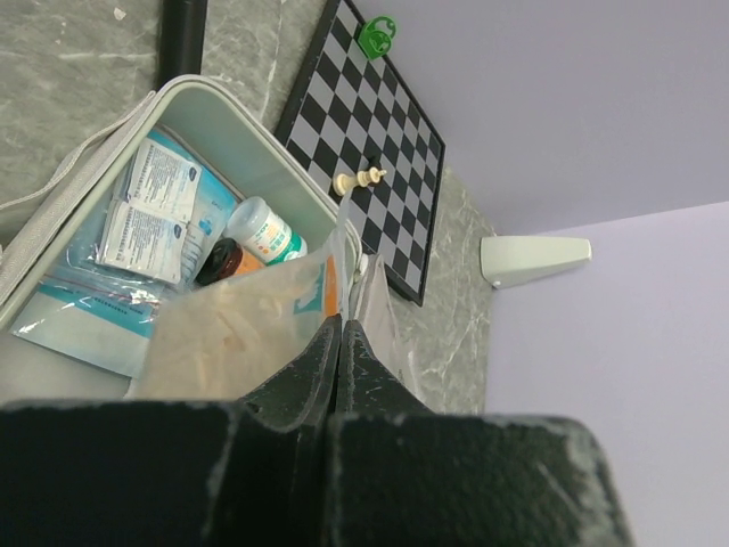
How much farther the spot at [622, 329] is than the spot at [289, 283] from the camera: 0.62 m.
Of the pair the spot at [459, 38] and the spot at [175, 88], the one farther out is the spot at [459, 38].
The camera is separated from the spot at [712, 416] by 0.67 m.
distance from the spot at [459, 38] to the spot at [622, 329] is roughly 0.57 m
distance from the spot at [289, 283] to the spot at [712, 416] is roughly 0.78 m
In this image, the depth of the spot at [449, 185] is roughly 0.83 m.
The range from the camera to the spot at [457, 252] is 0.82 m.
